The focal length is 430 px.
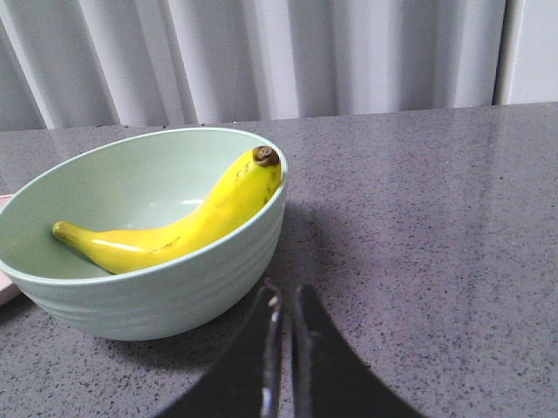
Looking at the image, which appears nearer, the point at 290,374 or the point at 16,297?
the point at 290,374

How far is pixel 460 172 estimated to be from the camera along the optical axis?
0.440m

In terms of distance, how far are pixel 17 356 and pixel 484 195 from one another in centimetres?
40.2

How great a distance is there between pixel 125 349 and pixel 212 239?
96 millimetres

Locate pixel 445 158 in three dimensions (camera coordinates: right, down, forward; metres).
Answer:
(0.180, -0.046, 0.471)

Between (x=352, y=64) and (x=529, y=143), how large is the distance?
0.826 ft

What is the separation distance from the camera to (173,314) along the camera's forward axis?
0.786 ft

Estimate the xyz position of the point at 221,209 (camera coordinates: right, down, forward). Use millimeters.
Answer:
(-40, 6, 279)

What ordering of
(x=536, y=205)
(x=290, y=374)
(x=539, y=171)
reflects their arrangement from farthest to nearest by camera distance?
(x=539, y=171) > (x=536, y=205) > (x=290, y=374)

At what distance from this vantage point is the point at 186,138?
1.225 ft

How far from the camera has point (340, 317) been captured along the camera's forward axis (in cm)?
29.5

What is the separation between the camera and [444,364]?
0.836 feet

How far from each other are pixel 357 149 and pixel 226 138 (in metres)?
0.209

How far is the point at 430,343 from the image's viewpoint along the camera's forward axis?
0.268 meters

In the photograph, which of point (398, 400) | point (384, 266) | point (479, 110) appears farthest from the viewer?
point (479, 110)

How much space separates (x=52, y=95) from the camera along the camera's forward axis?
71.1 centimetres

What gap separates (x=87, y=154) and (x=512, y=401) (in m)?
0.338

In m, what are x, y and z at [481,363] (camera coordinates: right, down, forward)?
(0.117, 0.096, 0.252)

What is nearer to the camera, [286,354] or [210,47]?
[286,354]

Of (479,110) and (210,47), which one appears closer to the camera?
(479,110)

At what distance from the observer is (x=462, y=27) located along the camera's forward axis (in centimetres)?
54.7

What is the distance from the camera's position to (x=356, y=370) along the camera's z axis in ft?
0.245

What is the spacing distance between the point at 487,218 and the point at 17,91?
0.737 metres
